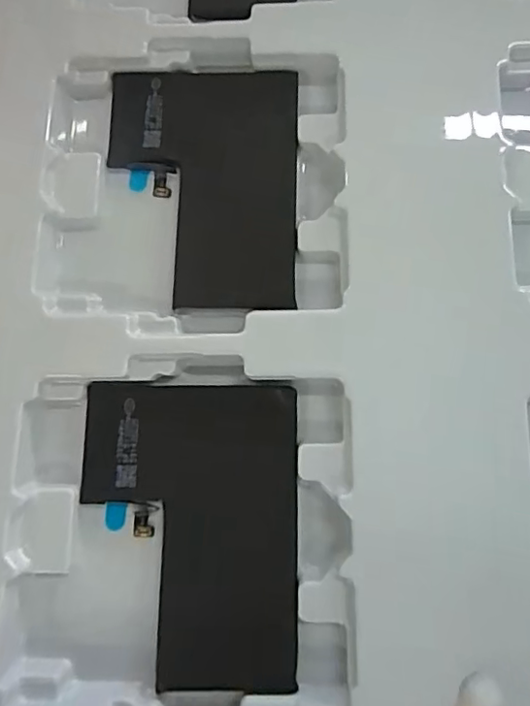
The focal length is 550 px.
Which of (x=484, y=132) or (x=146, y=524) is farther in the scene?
(x=146, y=524)

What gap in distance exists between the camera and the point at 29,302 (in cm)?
16.7

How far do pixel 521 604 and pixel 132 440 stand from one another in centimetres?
11.2

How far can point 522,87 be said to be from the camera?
0.518 feet

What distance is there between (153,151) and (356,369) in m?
0.09

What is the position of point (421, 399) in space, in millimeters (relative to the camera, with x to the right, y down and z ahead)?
(44, 12, 154)

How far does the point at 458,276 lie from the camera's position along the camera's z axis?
0.503 feet

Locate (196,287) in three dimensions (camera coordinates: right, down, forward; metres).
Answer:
(-0.020, -0.022, 0.172)

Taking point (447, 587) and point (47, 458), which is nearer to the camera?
point (447, 587)

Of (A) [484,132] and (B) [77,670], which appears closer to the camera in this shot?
(A) [484,132]

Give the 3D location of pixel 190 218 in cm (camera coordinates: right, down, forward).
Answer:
(-2.3, -4.4, 17.2)

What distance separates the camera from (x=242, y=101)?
0.555ft

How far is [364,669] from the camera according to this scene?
153 mm

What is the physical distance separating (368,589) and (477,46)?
0.526ft

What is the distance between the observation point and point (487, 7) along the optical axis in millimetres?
150

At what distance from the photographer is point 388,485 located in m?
0.15

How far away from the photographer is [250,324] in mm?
159

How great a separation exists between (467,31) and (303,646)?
18.6cm

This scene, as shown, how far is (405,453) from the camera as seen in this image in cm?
15.4

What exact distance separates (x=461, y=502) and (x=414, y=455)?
1.7 centimetres

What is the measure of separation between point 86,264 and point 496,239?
12.6cm
